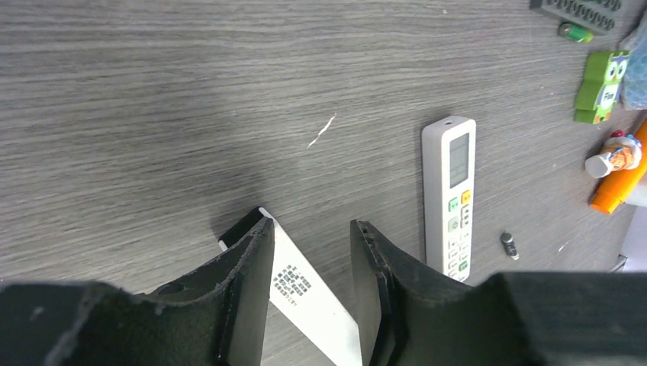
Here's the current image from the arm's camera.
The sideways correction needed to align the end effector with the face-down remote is 0.7 cm to the left.
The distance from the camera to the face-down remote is 18.6 cm.
